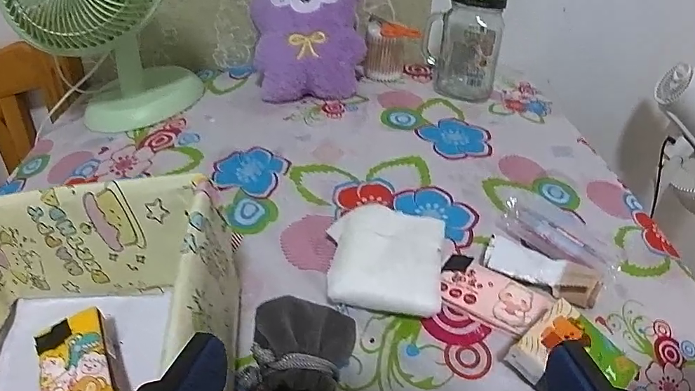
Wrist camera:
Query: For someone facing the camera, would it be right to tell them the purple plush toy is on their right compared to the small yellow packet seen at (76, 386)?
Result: No.
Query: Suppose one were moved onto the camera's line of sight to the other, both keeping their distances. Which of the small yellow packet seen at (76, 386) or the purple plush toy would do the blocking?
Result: The small yellow packet.
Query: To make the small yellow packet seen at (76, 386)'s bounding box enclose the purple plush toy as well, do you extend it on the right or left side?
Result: Right.
